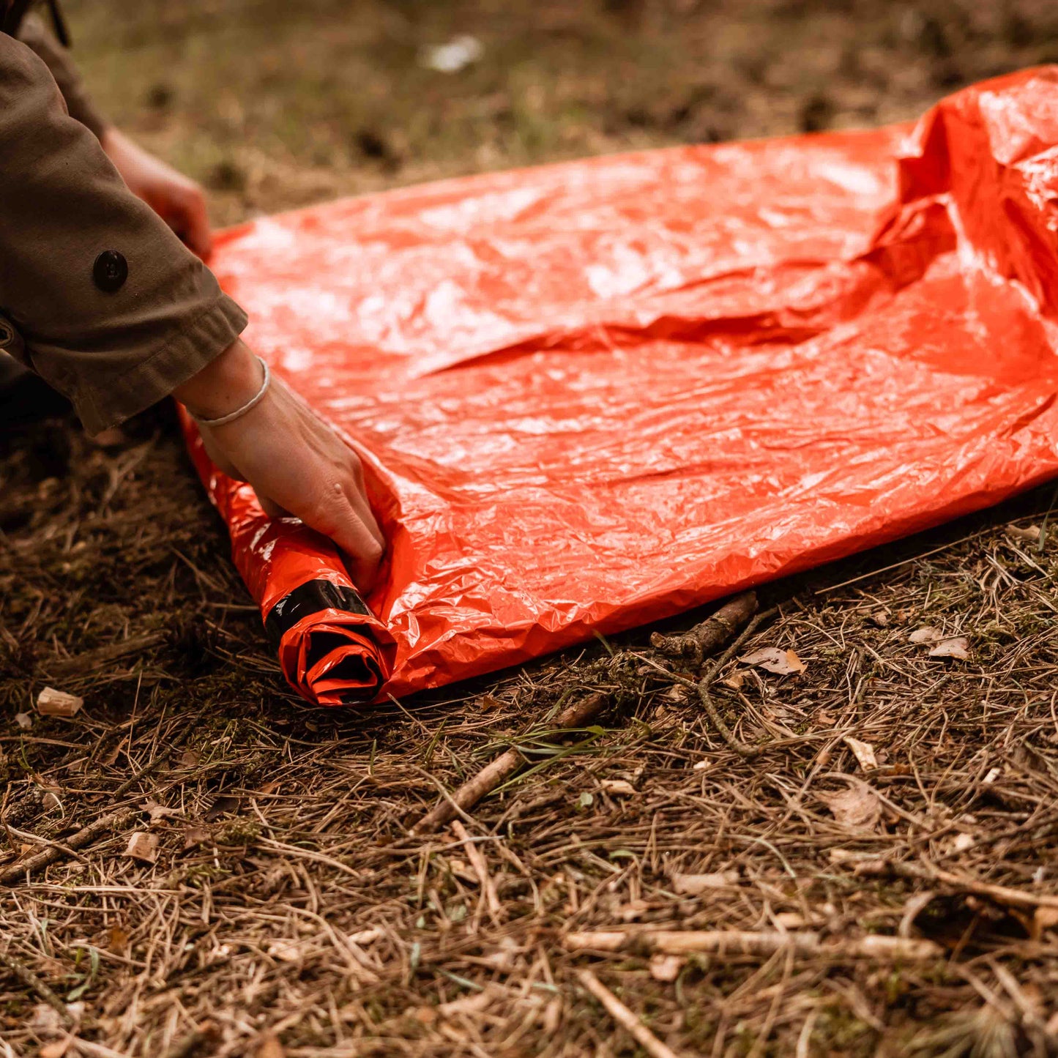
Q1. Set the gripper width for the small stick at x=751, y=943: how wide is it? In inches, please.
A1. The small stick at x=751, y=943 is approximately 0.6 inches in width.

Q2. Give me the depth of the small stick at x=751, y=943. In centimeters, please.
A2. From the viewpoint of this photo, the small stick at x=751, y=943 is 94.2 centimeters away.

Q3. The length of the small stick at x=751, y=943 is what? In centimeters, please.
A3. Judging from the image, the small stick at x=751, y=943 is about 24.0 centimeters long.

